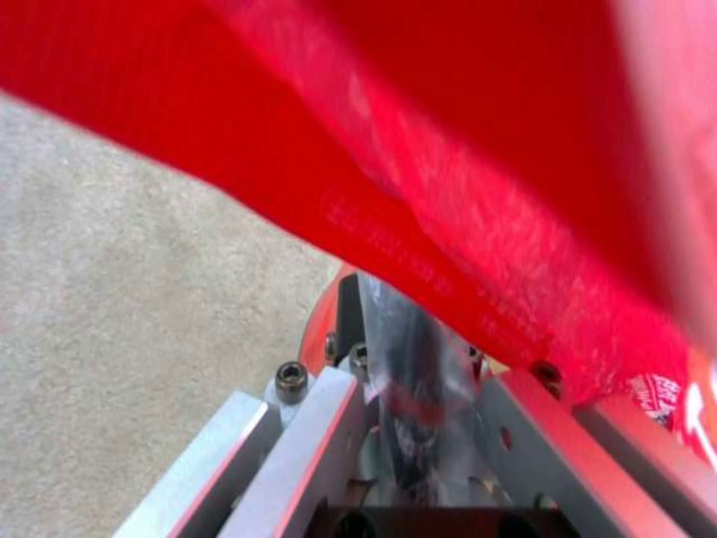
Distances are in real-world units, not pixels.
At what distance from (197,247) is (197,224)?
2.6cm

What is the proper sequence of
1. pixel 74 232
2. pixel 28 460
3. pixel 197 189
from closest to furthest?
pixel 28 460
pixel 74 232
pixel 197 189

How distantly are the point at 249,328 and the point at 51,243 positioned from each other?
0.703 ft

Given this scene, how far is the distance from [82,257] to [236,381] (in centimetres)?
19.1

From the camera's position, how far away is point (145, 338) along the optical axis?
0.38 metres

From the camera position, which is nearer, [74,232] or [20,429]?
[20,429]

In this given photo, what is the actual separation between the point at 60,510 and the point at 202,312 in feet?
0.57

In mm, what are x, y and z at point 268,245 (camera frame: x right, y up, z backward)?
(-118, 22, -480)

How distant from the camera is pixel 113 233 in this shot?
40.9 centimetres

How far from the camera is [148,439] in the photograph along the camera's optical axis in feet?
1.13

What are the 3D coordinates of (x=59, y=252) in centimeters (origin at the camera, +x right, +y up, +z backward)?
(-31.4, 1.1, -38.0)

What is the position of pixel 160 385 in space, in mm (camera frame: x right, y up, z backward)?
(-201, -90, -368)

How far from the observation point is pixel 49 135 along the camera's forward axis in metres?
0.43

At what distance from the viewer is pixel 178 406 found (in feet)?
1.20

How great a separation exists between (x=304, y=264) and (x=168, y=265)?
0.16m

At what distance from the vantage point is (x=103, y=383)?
0.35m

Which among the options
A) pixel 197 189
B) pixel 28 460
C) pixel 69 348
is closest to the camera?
pixel 28 460

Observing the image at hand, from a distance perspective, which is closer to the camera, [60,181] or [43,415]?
[43,415]

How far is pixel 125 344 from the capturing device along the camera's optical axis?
0.37m

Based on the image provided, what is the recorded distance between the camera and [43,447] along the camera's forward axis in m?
0.31

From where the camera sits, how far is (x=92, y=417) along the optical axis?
0.34 metres

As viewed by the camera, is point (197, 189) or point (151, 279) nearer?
point (151, 279)

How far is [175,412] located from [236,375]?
65 mm
